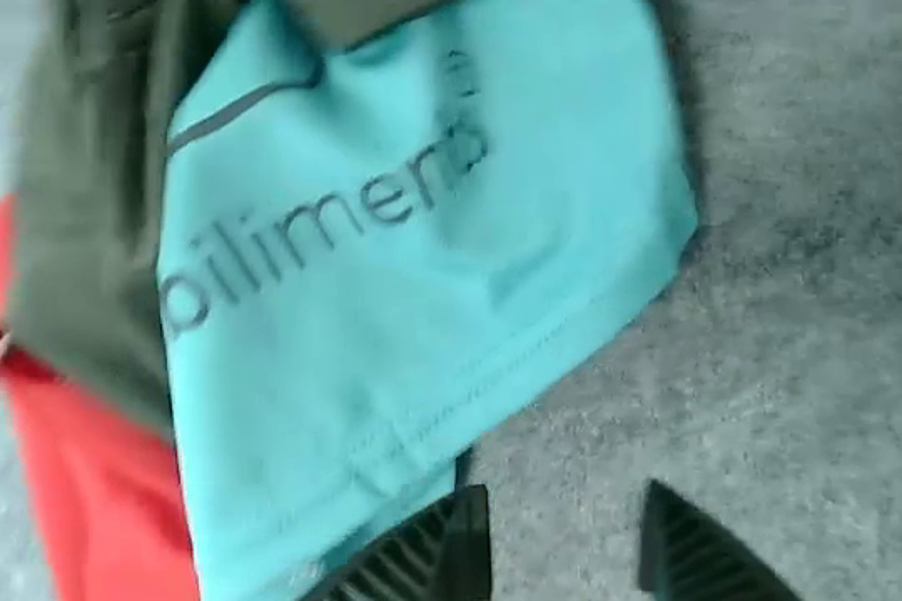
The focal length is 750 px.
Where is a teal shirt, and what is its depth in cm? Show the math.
Location: (418, 219)
Edge pixels: (162, 324), (677, 260)
Apparent size = √((677 − 162)² + (324 − 260)²) = 519 px
Real size ≈ 12.3 cm
Depth = focal length × real size ÷ apparent size = 750 × 12.3 ÷ 519 = 17.8 cm
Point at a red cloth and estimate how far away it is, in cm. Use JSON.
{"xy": [102, 476], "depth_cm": 21.1}
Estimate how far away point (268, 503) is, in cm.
17.7
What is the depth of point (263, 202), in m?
0.170
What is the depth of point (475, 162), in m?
0.186
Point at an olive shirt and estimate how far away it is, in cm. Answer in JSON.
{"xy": [127, 44], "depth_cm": 18.1}
